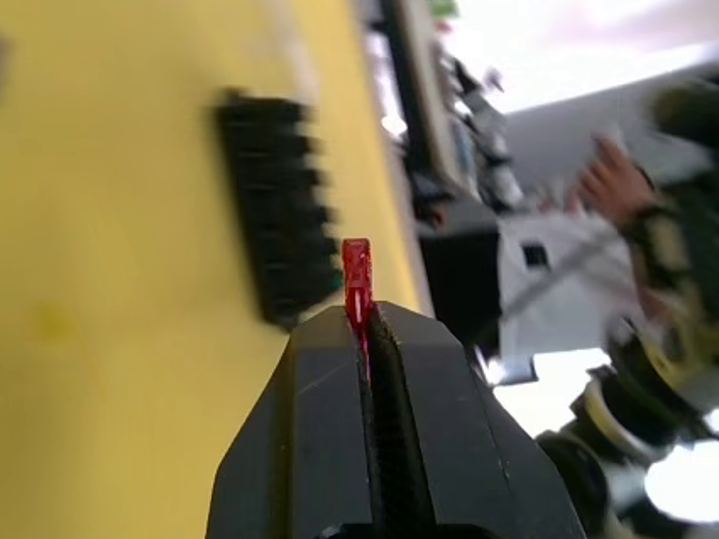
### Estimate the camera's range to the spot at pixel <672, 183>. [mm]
265

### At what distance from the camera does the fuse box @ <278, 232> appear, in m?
0.265

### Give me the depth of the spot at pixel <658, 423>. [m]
0.380

